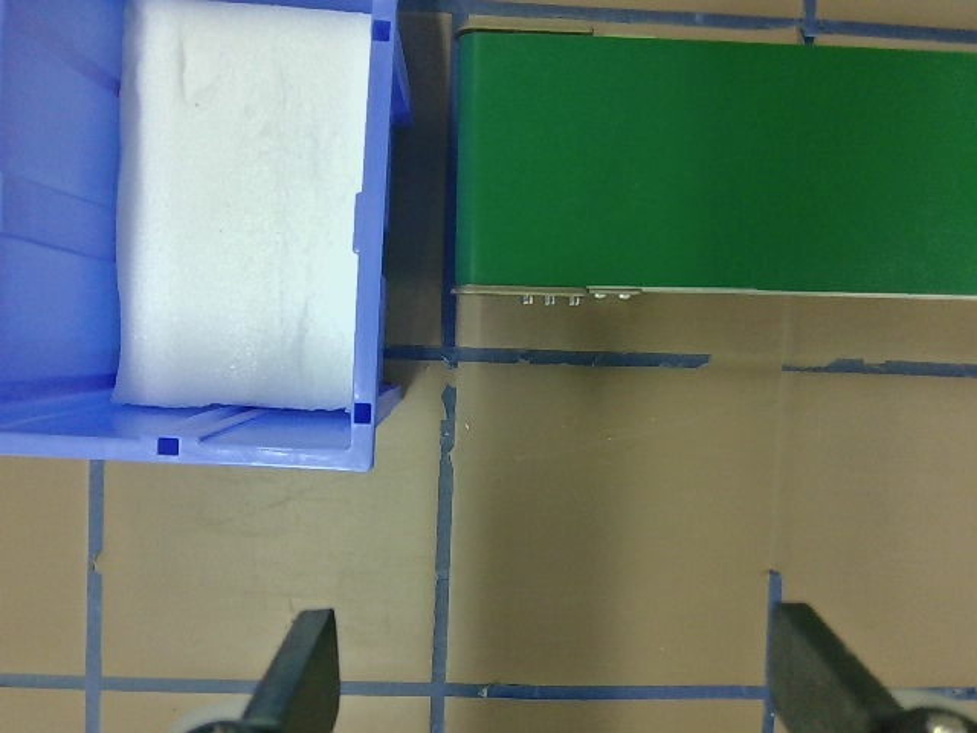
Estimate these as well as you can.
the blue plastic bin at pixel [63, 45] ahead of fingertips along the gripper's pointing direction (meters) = 0.253
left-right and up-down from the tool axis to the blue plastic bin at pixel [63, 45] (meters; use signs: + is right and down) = (-0.252, -0.210)
